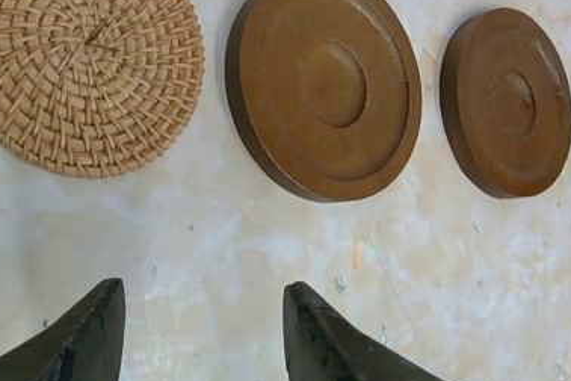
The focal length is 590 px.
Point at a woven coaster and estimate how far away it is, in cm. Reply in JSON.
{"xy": [74, 46], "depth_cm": 21.5}
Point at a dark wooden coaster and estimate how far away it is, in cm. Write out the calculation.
Position in the image: (506, 106)
Opposite edges: (497, 9), (514, 196)
Apparent span = √((514 - 497)² + (196 - 9)²) = 188 px
True span ≈ 10.6 cm
Distance from the camera = focal length · true span / apparent span = 590 · 10.6 / 188 = 33.3 cm
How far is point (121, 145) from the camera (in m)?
0.221
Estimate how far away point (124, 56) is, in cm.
22.4
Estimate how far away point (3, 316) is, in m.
0.203
